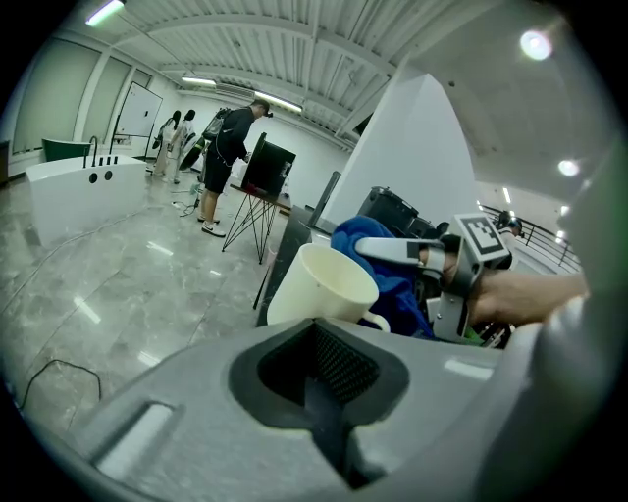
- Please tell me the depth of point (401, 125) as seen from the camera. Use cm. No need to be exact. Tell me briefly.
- Along the camera's viewing axis, point (401, 125) is 101 cm out.
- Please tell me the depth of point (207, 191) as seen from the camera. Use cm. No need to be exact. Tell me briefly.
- Along the camera's viewing axis, point (207, 191) is 156 cm out.
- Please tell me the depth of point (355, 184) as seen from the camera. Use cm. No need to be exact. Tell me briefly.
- Along the camera's viewing axis, point (355, 184) is 122 cm out.
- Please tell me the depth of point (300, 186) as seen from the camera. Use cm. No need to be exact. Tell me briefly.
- Along the camera's viewing axis, point (300, 186) is 456 cm out.
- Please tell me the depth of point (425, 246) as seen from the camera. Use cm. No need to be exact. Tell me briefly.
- Along the camera's viewing axis, point (425, 246) is 15 cm out.
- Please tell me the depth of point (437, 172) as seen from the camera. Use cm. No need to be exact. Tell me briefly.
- Along the camera's viewing axis, point (437, 172) is 187 cm out.
